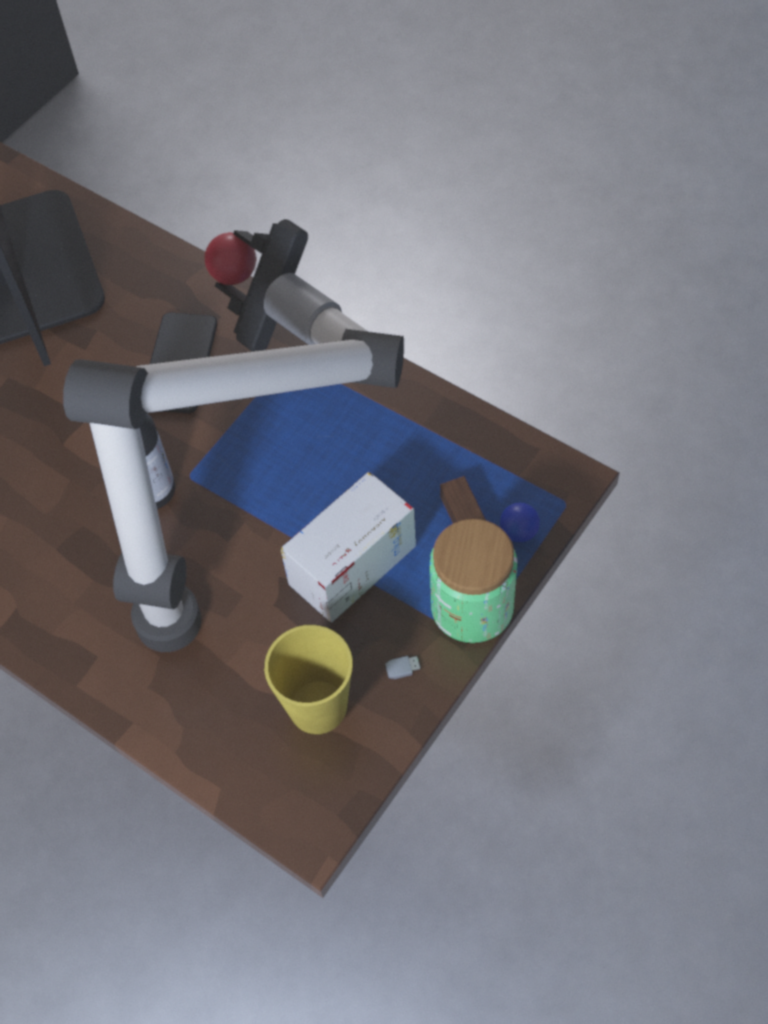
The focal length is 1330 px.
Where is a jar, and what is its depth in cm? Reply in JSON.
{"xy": [473, 580], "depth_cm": 129.3}
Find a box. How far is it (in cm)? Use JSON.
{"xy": [349, 546], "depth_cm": 136.3}
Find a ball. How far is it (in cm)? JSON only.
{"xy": [229, 259], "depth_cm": 142.1}
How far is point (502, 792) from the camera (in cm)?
196.6
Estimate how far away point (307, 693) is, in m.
1.37
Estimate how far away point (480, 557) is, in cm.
130.6
